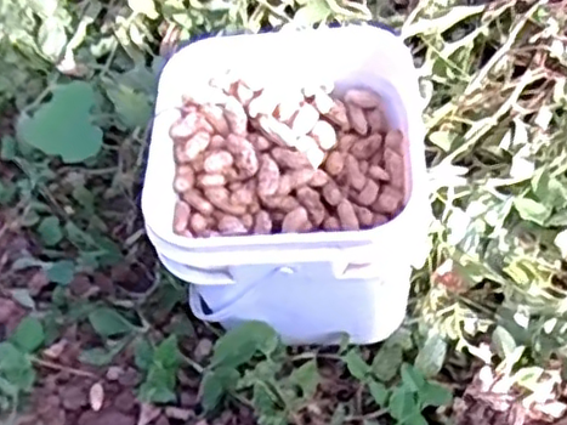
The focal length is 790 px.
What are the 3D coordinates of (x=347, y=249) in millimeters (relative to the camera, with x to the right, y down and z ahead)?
(45, 26, 555)

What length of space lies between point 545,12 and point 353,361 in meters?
0.377

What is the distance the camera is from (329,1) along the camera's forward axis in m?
0.809

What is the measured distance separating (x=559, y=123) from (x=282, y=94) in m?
0.273

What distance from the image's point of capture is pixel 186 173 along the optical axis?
0.636 metres

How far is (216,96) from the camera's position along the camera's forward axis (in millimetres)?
674

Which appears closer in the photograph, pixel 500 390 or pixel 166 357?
pixel 166 357

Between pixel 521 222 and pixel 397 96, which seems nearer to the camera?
pixel 397 96

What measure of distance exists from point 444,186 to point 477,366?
165 mm

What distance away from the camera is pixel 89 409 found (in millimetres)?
642

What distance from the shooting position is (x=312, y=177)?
64.1 cm

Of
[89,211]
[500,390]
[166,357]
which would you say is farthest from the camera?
[89,211]

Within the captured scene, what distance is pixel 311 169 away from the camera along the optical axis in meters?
0.636

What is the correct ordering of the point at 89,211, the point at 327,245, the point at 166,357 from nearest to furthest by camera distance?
the point at 327,245, the point at 166,357, the point at 89,211

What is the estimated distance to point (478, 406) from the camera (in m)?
0.668

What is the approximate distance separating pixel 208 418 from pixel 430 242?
27.2cm

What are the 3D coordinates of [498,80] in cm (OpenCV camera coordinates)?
(21.3, -13.1, 78.1)

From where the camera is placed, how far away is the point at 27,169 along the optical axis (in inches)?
31.42

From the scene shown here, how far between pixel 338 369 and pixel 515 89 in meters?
0.319

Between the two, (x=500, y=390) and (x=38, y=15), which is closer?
(x=500, y=390)

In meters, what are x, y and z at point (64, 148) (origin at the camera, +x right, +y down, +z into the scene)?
(-0.190, -0.055, 0.682)

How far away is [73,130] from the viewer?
0.683 m

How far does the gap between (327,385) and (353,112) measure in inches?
9.42
